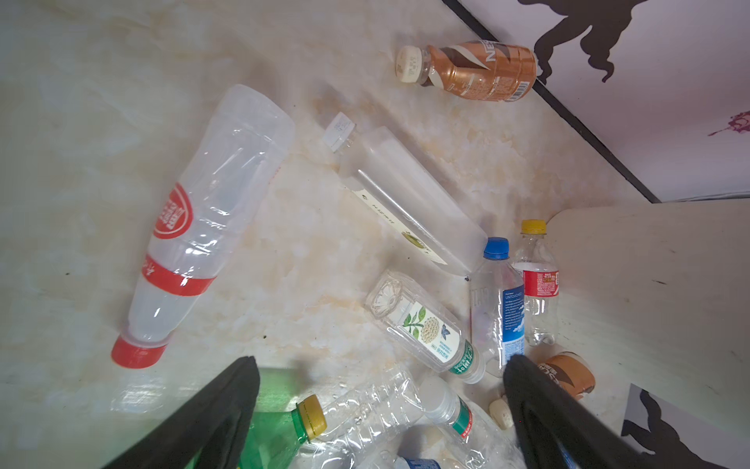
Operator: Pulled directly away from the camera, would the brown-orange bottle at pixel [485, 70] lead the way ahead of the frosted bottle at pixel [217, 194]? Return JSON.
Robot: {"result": "yes"}
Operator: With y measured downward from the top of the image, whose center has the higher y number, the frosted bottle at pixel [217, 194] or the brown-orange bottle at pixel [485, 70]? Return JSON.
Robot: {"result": "the frosted bottle"}
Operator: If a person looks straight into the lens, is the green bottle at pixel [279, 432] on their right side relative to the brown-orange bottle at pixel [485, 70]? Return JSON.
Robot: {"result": "yes"}
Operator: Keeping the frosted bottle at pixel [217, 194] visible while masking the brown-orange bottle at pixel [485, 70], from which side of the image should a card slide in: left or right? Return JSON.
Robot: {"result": "right"}
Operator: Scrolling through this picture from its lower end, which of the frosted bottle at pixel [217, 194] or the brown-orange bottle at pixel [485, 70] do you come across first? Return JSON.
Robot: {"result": "the frosted bottle"}
